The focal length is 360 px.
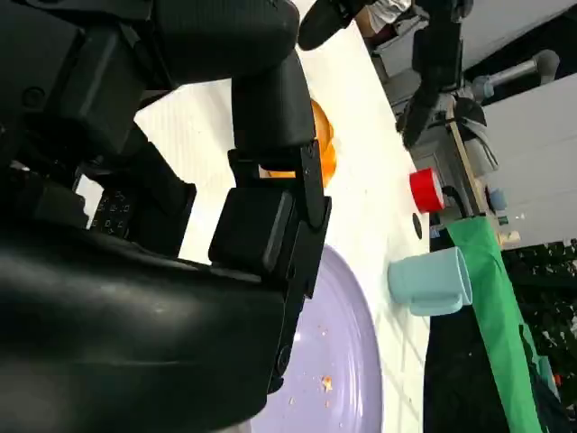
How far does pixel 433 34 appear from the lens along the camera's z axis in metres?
0.267

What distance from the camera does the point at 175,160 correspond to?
0.674ft

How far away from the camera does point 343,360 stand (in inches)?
11.96

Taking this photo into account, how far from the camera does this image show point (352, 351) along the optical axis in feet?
1.045

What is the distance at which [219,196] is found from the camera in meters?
0.239

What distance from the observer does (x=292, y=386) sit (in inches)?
9.35

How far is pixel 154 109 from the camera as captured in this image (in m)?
0.196

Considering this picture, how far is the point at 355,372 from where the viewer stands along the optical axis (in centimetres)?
31.4

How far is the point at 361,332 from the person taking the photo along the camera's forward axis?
0.333 metres
